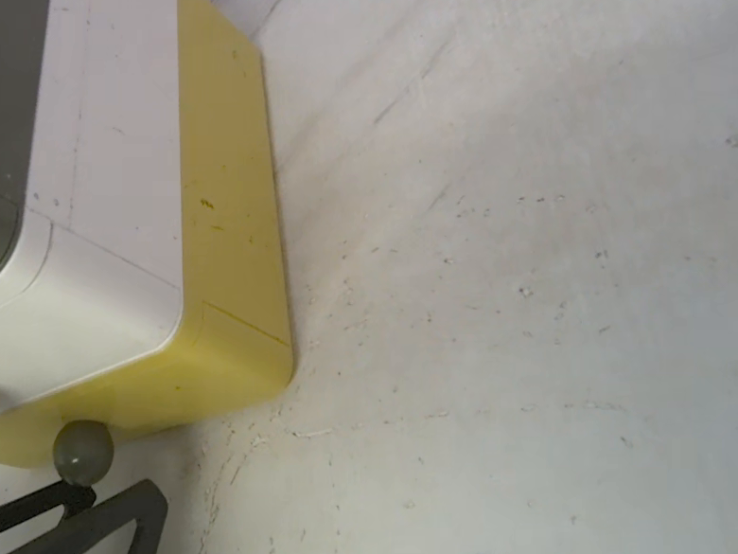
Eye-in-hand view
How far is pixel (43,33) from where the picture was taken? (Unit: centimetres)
Roughly 20.3 centimetres.

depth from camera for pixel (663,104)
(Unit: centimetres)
I'd estimate 25.5 centimetres.

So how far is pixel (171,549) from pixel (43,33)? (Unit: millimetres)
Looks like 217 millimetres.

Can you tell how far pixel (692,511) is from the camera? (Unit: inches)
Around 8.5 inches.

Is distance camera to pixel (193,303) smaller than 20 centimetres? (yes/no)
no

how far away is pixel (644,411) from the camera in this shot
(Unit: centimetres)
22.8 centimetres from the camera.

